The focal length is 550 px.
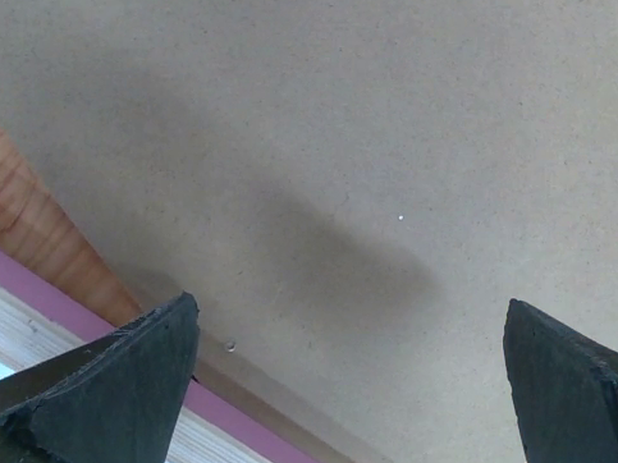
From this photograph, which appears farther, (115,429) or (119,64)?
(119,64)

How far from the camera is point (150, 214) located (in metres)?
0.16

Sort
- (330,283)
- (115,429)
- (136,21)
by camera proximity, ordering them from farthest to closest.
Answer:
(330,283)
(136,21)
(115,429)

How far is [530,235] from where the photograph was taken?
17.9 centimetres

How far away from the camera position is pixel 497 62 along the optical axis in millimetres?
167

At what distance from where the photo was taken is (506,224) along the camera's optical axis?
0.18m

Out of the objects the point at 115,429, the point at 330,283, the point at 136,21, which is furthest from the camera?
the point at 330,283

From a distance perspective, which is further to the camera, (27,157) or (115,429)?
(27,157)

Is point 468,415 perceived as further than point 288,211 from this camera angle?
Yes

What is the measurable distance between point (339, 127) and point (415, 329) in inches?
2.70

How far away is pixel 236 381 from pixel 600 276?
0.425 feet

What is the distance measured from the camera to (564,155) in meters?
0.18

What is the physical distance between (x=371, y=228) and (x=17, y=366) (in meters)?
0.10

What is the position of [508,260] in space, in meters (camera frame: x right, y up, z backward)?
(0.066, -0.010, -0.179)

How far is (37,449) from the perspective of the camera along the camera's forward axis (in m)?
0.08

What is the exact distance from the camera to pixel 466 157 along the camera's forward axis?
0.17 metres

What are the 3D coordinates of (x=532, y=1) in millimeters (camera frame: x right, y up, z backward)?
(69, 71, -166)

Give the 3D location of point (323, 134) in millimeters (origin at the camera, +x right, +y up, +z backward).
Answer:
(4, 28, -161)

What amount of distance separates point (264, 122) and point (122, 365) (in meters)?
0.08

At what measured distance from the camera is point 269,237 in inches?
6.44

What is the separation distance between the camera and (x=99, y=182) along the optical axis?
0.501 feet

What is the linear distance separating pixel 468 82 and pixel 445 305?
0.07 metres
